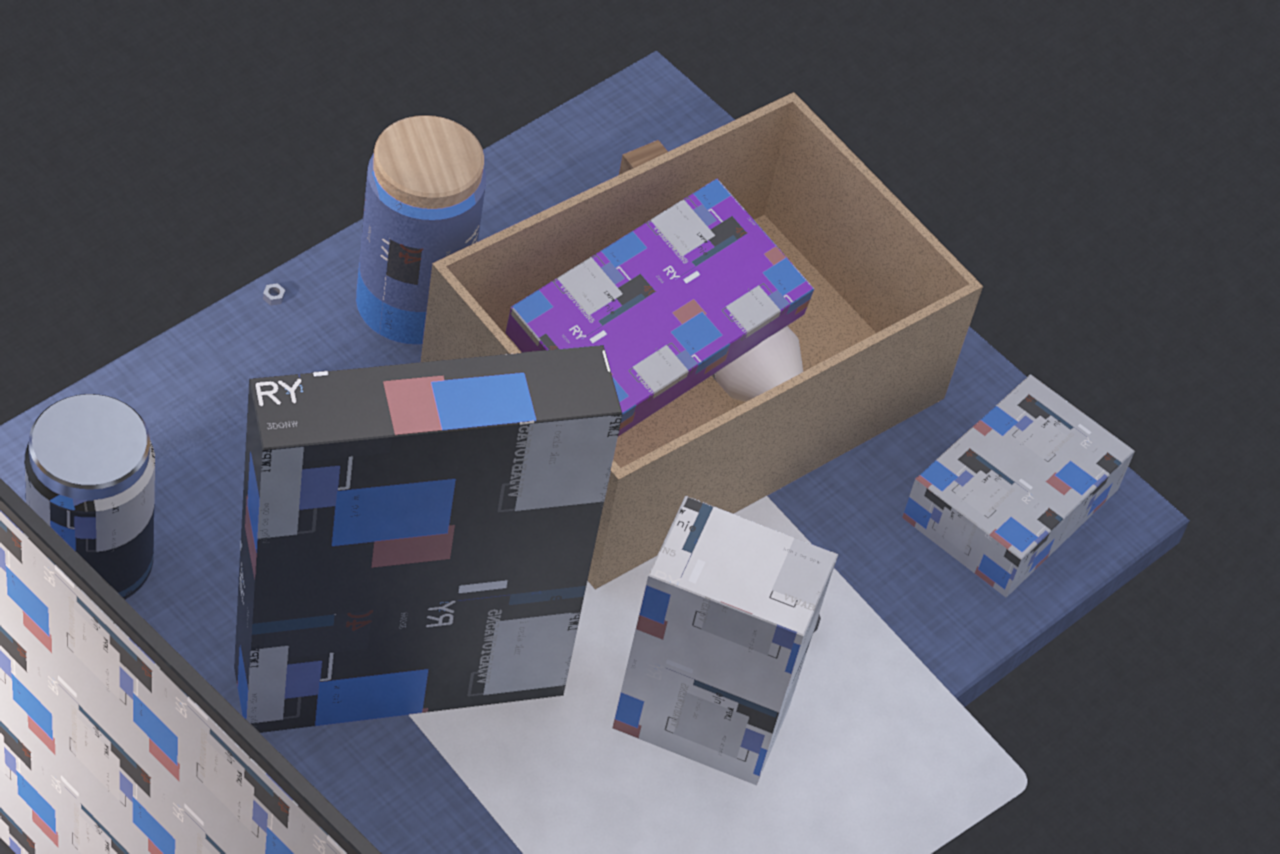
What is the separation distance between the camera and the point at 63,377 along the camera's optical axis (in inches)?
110.68

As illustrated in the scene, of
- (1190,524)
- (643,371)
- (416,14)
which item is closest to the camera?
(643,371)

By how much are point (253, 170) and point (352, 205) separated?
10.4 cm

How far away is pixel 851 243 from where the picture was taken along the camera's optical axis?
6.932 feet

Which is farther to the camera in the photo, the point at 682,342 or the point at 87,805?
the point at 682,342

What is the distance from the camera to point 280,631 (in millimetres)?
1794

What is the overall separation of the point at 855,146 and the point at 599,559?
124.8 centimetres

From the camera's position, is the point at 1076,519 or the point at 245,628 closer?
the point at 245,628

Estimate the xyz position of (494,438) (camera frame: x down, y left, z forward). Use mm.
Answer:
(6, 80, 1688)

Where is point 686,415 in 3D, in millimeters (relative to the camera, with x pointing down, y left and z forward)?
(-8, -31, 2069)

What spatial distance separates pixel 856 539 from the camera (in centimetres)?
202.9

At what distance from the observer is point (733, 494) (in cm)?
200.6

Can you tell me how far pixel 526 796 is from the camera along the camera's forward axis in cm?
187.7

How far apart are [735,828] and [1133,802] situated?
34.94 inches

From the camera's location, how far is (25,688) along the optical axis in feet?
4.964

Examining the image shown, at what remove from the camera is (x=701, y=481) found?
77.18 inches

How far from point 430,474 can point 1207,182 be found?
1.635 m
